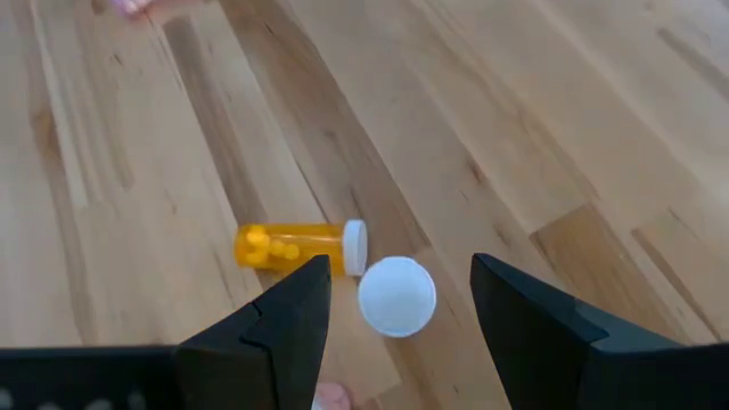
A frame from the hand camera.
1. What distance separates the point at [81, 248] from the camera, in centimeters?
Estimated at 21 cm.
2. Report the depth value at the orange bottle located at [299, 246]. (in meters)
It's roughly 0.18 m from the lens.
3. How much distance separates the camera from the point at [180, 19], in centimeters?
About 26 cm from the camera.
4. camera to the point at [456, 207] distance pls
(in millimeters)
Approximately 195 mm.
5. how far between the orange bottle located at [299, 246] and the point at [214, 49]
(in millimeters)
It's about 159 mm.
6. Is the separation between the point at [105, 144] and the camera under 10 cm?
no
